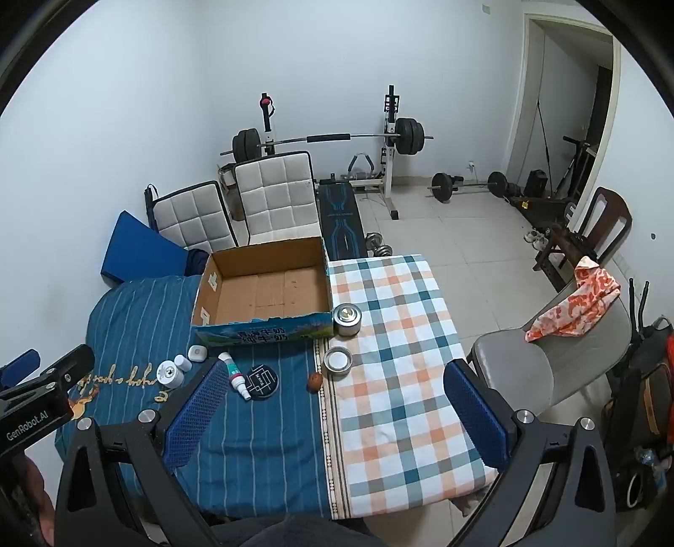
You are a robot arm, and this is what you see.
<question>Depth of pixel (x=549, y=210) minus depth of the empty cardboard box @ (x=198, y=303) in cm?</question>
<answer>Approx. 160.2 centimeters</answer>
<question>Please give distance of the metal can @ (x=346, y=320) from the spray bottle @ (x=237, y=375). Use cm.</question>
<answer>Approx. 29.1 centimeters</answer>
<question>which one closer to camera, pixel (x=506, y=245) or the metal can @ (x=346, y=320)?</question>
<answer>The metal can @ (x=346, y=320)</answer>
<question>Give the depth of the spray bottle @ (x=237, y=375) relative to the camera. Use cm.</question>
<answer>Approx. 54.6 centimeters</answer>
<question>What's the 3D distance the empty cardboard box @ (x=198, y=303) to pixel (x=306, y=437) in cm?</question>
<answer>Approx. 41.1 centimeters</answer>
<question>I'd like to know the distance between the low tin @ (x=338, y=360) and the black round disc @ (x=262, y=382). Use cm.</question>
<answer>Approx. 17.9 centimeters</answer>
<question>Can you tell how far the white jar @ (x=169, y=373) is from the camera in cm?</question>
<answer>Approx. 53.4 centimeters</answer>
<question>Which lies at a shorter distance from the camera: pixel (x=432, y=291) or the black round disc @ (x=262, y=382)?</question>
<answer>The black round disc @ (x=262, y=382)</answer>
